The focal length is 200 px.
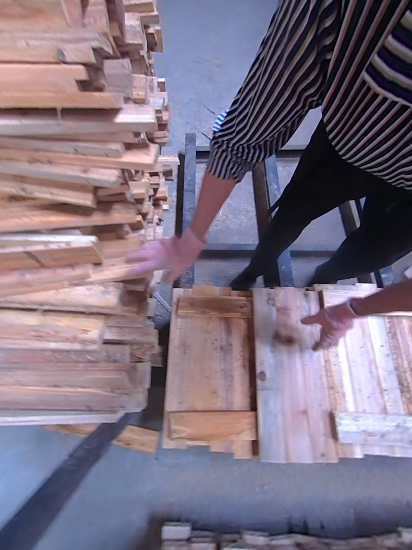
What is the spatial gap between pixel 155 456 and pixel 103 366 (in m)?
0.566

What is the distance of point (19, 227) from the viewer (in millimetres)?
478

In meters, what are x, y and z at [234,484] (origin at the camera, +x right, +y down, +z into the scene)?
(0.113, 0.815, 0.795)

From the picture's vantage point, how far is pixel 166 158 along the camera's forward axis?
3.112 feet

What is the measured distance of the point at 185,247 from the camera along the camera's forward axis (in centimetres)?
44.3

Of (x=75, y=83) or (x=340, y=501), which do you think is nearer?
(x=75, y=83)

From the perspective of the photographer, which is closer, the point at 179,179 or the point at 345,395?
the point at 345,395

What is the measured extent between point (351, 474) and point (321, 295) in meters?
0.785

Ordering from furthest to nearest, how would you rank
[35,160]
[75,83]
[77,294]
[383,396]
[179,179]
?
1. [179,179]
2. [383,396]
3. [77,294]
4. [35,160]
5. [75,83]

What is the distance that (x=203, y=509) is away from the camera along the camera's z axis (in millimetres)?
708

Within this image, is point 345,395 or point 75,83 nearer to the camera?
point 75,83

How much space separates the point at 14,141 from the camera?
0.425 meters

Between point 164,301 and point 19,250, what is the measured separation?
600 millimetres

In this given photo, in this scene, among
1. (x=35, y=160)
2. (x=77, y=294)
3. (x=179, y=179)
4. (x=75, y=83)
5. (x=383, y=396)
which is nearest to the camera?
(x=75, y=83)

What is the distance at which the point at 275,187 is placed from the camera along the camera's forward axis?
3.589 feet

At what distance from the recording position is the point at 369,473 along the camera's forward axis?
0.824 metres

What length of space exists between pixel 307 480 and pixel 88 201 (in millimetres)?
1247

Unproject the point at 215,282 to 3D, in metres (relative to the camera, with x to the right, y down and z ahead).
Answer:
(0.051, 0.038, 1.057)

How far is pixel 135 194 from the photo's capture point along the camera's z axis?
0.629 meters

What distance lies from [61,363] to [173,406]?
34.7cm

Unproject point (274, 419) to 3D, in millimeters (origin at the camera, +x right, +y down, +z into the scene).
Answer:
(203, 428, 604)

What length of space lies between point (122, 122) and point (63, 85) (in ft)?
0.378

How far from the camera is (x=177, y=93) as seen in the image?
149.7cm
